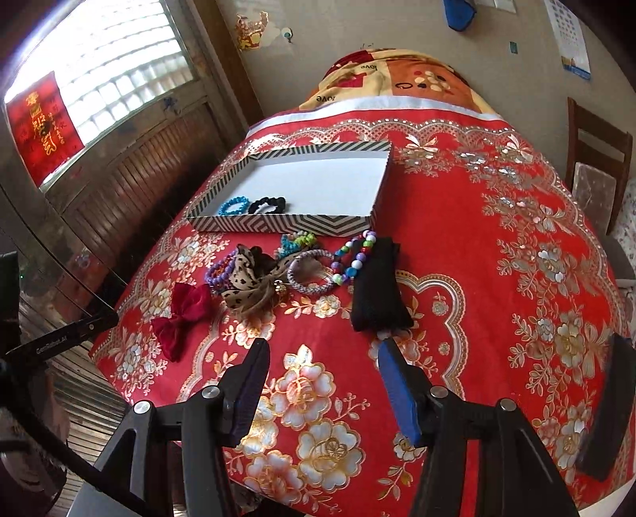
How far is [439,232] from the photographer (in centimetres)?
27.5

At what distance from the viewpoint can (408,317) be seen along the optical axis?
206mm

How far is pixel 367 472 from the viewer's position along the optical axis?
0.15m

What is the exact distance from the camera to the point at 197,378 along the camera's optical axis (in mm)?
239

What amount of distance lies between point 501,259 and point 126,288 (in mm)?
639

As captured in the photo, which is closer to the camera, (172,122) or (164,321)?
(164,321)

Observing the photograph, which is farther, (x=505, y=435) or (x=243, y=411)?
(x=243, y=411)

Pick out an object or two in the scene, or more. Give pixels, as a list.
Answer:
- blue bead bracelet [233, 206]

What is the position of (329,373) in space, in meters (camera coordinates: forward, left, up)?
(0.211, -0.009, -0.082)

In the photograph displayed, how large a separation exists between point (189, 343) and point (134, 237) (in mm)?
443

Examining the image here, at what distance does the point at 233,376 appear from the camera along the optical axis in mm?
83

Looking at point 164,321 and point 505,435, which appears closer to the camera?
point 505,435

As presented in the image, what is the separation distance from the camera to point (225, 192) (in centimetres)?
46.4

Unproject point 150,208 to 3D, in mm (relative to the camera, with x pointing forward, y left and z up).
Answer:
(540, 470, 204)

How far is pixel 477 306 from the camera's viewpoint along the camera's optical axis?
0.680 feet

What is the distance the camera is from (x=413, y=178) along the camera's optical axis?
35.4 cm

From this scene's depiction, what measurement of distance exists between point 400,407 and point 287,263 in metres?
0.23

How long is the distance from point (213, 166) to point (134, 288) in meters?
0.55
